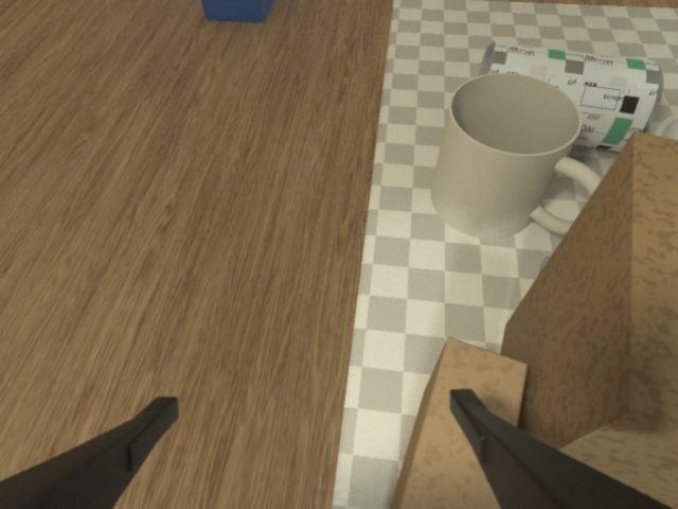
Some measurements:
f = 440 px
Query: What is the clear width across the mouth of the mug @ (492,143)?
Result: approx. 7.5cm
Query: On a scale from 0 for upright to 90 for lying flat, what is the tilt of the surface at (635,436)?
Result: approx. 0°
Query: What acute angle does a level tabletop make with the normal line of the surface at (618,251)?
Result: approx. 0°
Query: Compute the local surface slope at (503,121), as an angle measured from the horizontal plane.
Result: approx. 90°
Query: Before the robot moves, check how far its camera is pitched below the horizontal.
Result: approx. 56°
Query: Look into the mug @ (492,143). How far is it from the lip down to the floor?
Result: approx. 7.4cm
